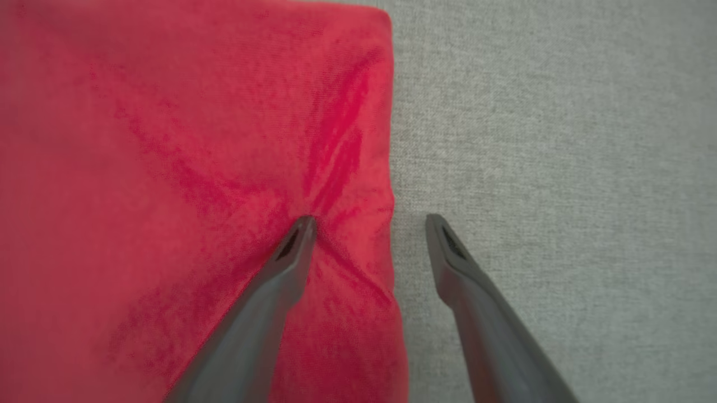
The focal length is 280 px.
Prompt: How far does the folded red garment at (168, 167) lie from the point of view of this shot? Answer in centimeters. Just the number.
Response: 9.8

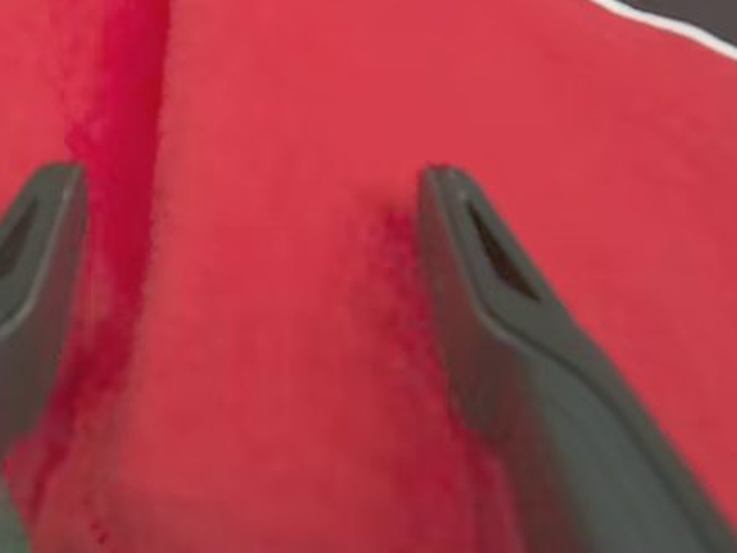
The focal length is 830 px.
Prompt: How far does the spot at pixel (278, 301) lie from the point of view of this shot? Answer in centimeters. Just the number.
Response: 10.8

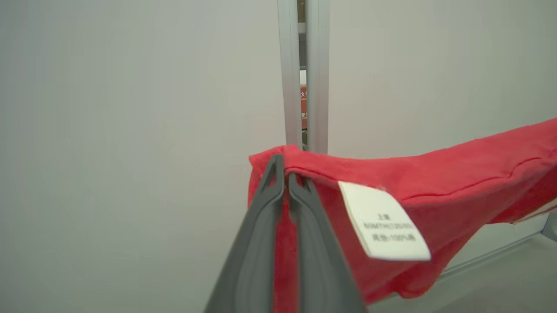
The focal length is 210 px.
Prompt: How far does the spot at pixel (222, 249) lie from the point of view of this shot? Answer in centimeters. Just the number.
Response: 42.4

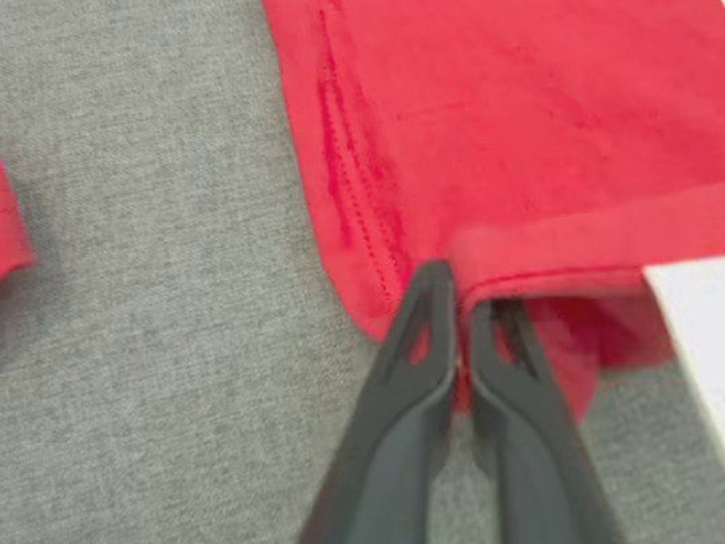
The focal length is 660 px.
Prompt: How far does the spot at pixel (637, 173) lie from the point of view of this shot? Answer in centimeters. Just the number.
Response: 16.7

